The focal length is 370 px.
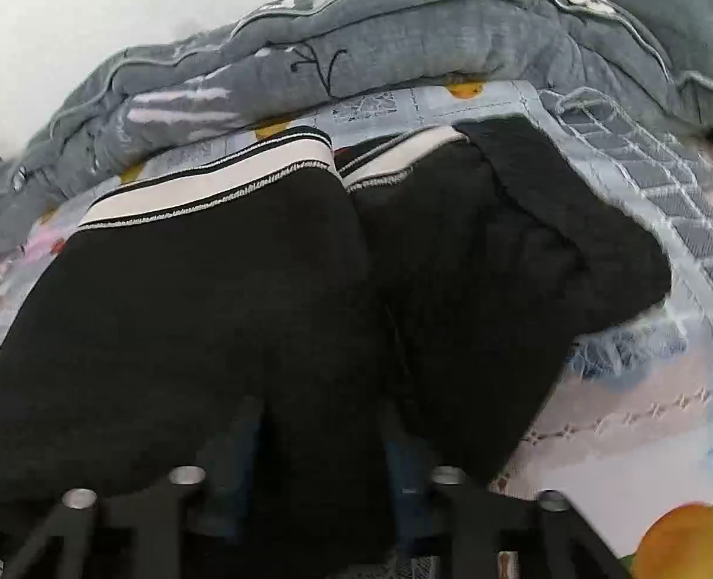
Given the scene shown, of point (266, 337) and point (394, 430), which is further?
point (266, 337)

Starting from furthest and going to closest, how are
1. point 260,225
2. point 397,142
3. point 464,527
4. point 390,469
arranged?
point 397,142
point 260,225
point 390,469
point 464,527

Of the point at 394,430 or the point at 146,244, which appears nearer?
the point at 394,430

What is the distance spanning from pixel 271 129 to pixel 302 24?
146 mm

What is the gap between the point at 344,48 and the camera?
352mm

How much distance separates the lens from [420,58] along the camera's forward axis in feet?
1.16

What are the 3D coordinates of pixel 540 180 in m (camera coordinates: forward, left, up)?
(0.147, -0.085, 0.050)

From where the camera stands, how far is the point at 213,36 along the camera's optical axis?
1.379 ft

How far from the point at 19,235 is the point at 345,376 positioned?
840 mm

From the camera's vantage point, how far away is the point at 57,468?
3.81 inches

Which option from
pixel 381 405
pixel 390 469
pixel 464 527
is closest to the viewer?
pixel 464 527

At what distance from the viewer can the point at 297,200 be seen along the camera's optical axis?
179 mm

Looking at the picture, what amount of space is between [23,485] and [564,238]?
0.24 meters

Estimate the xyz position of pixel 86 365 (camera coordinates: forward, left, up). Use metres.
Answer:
(0.136, 0.127, -0.035)

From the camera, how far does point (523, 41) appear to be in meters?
0.31

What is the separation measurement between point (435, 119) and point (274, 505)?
15.04 inches

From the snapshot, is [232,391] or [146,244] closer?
[232,391]

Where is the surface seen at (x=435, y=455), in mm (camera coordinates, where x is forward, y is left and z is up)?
(87, -22, -42)

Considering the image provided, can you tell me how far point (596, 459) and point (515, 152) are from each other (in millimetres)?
144

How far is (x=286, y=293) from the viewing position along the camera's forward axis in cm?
13.9

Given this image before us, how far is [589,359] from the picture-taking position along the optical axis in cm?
12.6

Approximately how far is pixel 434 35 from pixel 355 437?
41.0 centimetres

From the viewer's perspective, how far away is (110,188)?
1.566 feet
